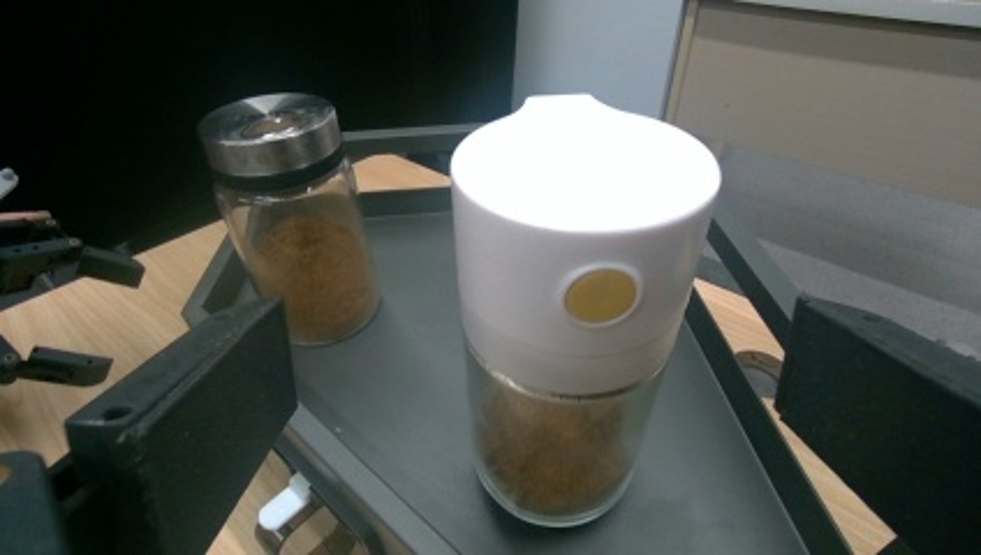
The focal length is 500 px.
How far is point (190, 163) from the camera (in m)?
0.852
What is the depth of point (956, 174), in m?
1.156
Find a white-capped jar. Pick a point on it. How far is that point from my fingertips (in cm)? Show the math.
Where the fingertips would meet: pixel (529, 316), depth ≈ 11.2 cm
White-capped jar: pixel (577, 301), depth ≈ 10.3 cm
Ahead = object depth − fingertip depth = 10.3 − 11.2 = -0.9 cm
Right of the fingertips ≈ 0.9 cm
Down from the fingertips ≈ -0.4 cm
Distance = √(ahead² + right² + down²) = √((-0.9)² + 0.9² + (-0.4)²) = 1.3 cm
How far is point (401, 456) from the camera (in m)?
0.203
